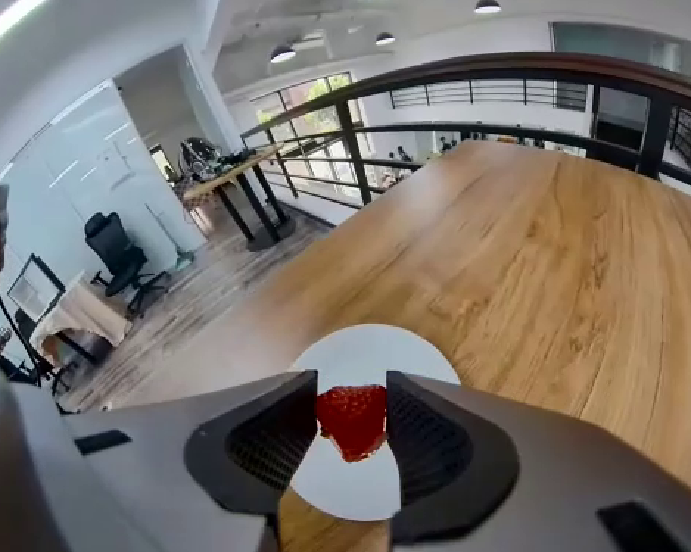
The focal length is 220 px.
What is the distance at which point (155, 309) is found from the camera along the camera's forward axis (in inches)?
69.28

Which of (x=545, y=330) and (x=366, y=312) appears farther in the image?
(x=366, y=312)

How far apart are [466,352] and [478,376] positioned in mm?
22

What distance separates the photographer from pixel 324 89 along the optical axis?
4.87m

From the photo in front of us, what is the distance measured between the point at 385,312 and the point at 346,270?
0.08m

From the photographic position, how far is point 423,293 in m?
0.22

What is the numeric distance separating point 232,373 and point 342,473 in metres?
0.15

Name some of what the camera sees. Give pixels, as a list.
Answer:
- strawberry [354,426]
- plate [349,495]

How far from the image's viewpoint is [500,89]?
3184mm

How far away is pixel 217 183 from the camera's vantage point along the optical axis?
125.8 cm

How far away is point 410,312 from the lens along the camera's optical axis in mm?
210

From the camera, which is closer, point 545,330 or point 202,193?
point 545,330

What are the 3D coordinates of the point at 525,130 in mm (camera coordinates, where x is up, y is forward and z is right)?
(403, 446, 492)

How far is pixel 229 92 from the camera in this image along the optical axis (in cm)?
337.9

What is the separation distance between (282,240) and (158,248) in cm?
157.3

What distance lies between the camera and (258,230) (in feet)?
7.00

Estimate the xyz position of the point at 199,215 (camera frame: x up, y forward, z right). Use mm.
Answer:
(1026, 3410, -2504)

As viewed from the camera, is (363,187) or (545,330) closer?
(545,330)
